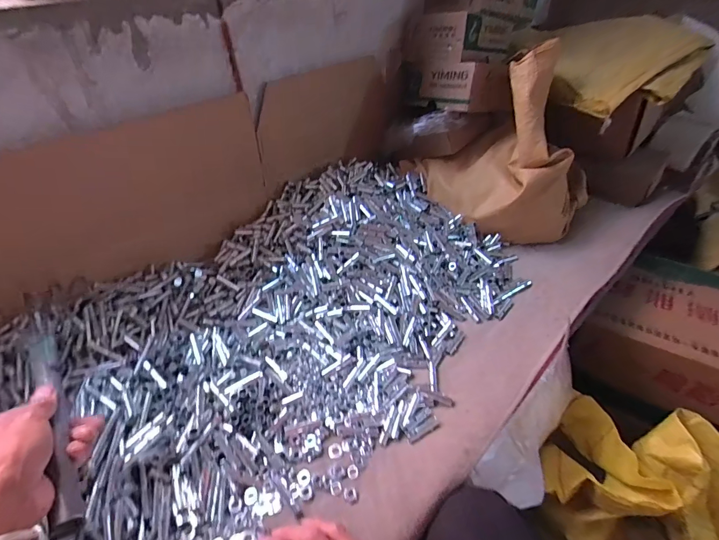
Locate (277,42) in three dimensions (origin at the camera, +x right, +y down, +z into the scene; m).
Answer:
(-0.125, -0.345, 0.561)

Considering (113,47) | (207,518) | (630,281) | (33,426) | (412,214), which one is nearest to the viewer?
(33,426)

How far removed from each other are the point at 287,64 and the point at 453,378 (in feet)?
1.77

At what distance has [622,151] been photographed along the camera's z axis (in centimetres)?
68.7

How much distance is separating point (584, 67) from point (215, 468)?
85.2cm

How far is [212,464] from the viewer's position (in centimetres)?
40.1

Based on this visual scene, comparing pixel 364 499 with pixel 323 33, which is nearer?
pixel 364 499

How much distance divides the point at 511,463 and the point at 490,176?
1.499ft

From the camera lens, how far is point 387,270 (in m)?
0.59

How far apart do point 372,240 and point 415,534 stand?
0.39m

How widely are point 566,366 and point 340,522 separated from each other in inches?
15.32

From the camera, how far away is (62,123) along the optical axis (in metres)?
0.44

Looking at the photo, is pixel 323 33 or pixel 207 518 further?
pixel 323 33

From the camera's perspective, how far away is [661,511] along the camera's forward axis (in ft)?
1.49

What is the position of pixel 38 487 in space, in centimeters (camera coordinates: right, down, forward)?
(-22.6, 15.3, 26.1)

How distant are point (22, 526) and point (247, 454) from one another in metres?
0.20

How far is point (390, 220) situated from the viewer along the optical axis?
63.7 centimetres

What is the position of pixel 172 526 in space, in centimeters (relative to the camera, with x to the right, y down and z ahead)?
(-18.8, 25.8, 37.1)

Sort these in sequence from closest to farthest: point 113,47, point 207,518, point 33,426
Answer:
point 33,426 < point 207,518 < point 113,47

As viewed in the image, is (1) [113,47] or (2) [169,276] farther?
(2) [169,276]

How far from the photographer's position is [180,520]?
1.219 feet

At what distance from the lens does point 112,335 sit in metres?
0.49

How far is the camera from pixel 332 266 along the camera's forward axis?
1.894 ft
